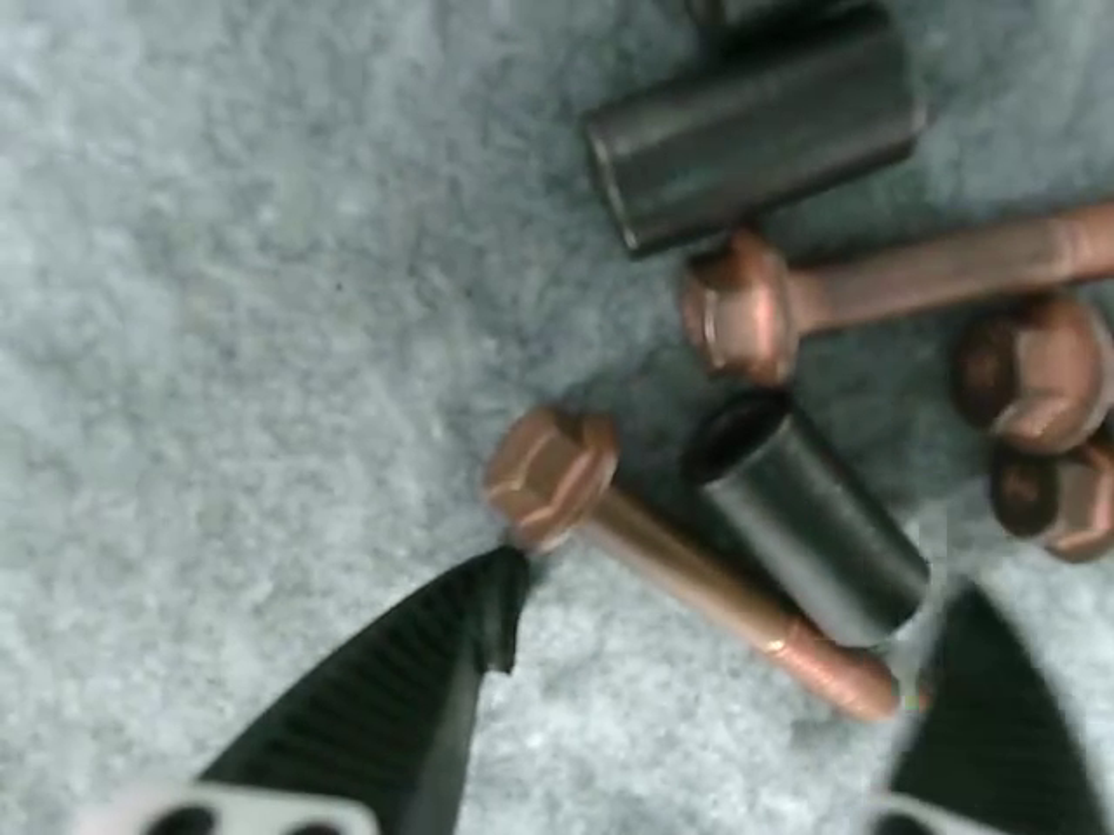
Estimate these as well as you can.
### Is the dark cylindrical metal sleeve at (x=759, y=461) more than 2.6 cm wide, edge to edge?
no

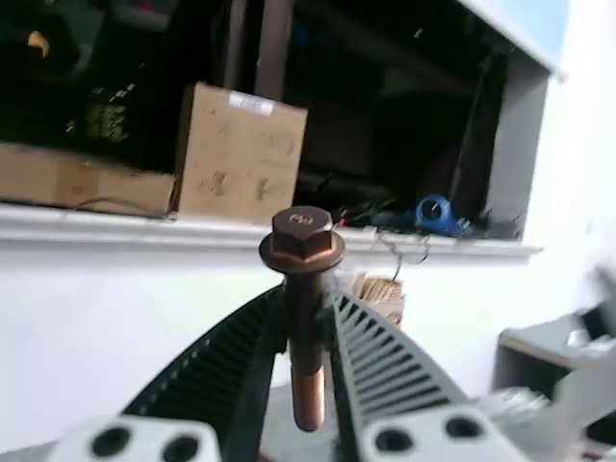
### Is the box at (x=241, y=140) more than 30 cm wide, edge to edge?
no

